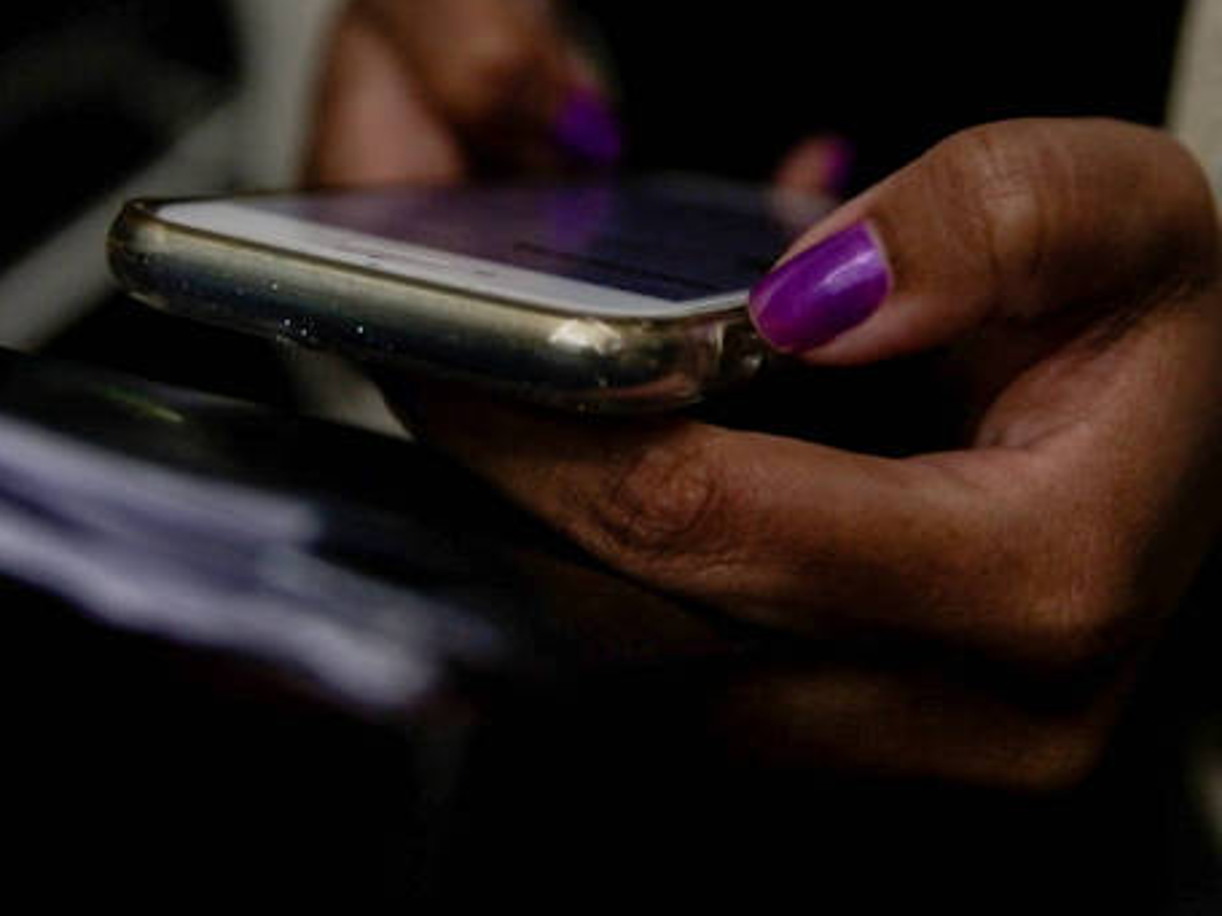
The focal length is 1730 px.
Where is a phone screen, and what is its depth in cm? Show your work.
Position in the image: (546, 229)
Endpoints: (165, 213), (799, 235)
Size in the image = sqrt((799 - 165)^2 + (235 - 213)^2) = 634 px
Physical size ≈ 7.8 cm
Distance = focal length * physical size / size in the image = 1730 * 7.8 / 634 = 21.3 cm
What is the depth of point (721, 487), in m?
0.17
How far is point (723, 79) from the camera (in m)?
0.34
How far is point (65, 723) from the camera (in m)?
0.18
